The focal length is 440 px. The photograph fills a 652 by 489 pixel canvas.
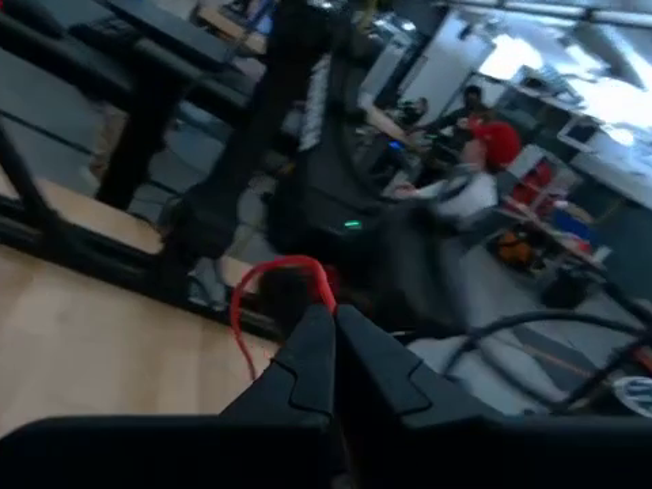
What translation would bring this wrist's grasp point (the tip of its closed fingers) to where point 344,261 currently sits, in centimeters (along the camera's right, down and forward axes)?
(0.9, -0.9, 15.7)

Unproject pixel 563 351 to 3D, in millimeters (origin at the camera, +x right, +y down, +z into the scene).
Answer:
(2248, 1020, 4382)

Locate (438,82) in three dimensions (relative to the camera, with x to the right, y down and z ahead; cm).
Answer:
(129.0, -188.9, 526.1)

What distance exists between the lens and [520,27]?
5.203 m

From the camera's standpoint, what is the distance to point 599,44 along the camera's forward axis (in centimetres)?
496.1

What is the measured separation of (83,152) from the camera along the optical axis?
7.821 ft

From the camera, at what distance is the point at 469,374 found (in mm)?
2960

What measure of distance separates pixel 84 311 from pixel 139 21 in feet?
2.028

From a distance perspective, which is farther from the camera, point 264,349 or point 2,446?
point 264,349

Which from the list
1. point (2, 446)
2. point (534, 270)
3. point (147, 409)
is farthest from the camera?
point (534, 270)

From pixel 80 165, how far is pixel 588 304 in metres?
5.398

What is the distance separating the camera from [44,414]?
377mm

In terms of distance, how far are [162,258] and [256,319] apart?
0.168 meters

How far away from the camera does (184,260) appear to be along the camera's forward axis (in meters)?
0.581

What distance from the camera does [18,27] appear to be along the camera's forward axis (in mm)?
739

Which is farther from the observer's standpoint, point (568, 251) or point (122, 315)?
point (568, 251)

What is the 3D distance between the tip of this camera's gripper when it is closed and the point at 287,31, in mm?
386

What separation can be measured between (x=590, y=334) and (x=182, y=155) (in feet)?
15.892

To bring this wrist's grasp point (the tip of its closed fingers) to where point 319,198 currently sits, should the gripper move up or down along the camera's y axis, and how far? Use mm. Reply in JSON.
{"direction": "up", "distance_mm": 51}

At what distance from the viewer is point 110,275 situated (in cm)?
55.6

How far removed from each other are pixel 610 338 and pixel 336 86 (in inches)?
237.57

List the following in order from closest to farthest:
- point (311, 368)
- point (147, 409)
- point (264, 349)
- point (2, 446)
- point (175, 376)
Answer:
point (2, 446) < point (311, 368) < point (147, 409) < point (175, 376) < point (264, 349)

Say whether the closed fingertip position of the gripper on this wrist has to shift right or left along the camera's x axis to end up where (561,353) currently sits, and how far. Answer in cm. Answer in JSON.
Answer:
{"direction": "right", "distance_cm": 218.1}

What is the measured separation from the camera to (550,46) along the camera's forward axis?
17.074 feet

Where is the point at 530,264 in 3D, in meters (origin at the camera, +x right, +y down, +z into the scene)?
(2.568, 0.252, 5.799)

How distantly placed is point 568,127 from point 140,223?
229.37 inches

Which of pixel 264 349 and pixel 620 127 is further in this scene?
pixel 620 127
